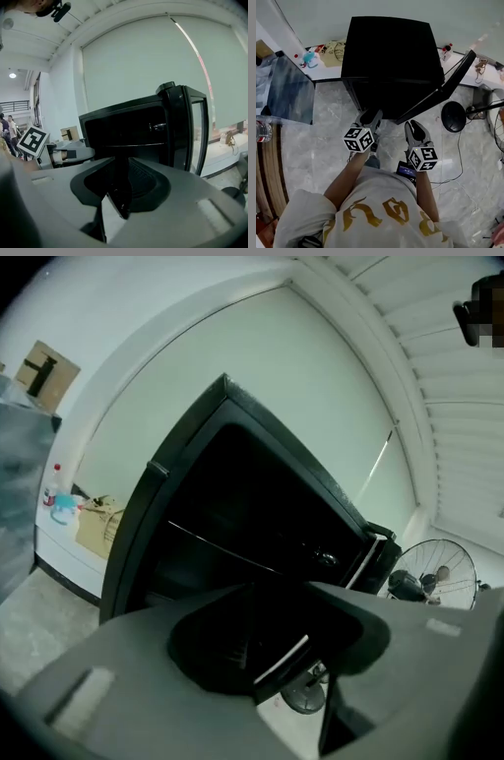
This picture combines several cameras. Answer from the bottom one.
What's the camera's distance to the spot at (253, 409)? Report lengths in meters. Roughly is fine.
0.13 meters, roughly.

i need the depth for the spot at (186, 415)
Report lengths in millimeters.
Approximately 118 millimeters.

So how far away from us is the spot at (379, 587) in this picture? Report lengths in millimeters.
It's 199 millimeters away.

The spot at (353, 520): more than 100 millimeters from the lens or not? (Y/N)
Y

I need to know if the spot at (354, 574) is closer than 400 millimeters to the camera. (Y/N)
Y

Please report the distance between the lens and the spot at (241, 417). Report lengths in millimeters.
About 127 millimeters from the camera.

